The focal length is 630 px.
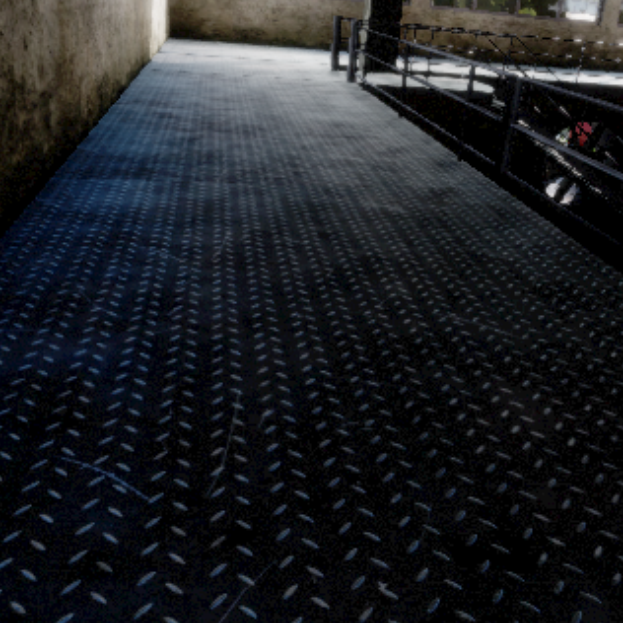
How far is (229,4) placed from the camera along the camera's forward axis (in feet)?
36.1

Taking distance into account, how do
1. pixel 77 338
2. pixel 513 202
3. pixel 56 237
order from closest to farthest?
pixel 77 338
pixel 56 237
pixel 513 202

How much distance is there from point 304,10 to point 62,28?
880cm

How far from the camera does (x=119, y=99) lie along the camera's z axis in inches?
213

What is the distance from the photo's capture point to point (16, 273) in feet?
7.56

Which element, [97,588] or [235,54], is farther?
[235,54]

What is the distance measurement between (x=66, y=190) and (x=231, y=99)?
10.0 ft

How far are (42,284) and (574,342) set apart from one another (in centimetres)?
180

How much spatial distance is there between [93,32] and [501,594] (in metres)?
4.37

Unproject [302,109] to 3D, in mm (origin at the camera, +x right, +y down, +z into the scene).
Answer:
(-63, -1865, 5633)

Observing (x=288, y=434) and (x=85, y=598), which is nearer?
(x=85, y=598)

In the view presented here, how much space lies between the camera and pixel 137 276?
7.62ft

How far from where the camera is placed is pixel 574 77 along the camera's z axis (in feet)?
34.8

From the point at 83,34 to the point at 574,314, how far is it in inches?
137

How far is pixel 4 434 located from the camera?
155cm

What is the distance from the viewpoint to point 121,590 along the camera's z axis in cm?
120

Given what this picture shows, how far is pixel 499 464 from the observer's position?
1.51 m

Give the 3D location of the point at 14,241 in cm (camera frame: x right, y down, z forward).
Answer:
(-113, -29, 255)

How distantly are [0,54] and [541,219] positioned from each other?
256cm

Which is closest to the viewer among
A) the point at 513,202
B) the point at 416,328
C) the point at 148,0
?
the point at 416,328

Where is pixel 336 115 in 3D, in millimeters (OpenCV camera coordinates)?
(237, -1770, 5487)

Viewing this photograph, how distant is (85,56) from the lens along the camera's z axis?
4.07 meters

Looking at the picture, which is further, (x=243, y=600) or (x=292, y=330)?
(x=292, y=330)
